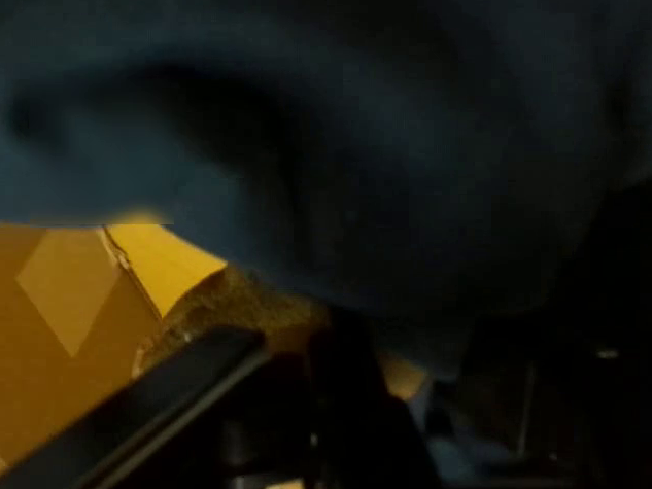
Quick one: the point at (2,426) or the point at (195,274), which is farther out from the camera?

the point at (195,274)

depth of the point at (135,298)
No need to be exact.

0.55 m

How far from the camera would you say the point at (66,241) is? No need to be exact.

0.49 m

what is distance of the point at (76,352) to the camera
No need to be exact.

0.50 m

How far do you reckon the point at (2,310) is from the point at (135,298)? No need to be exact.

0.12 m

Let me check the distance from the point at (62,340) to the point at (2,426). No need to be exact.

0.07 m

What distance separates the point at (2,310) from the camera? No need to be exact.

0.44 m

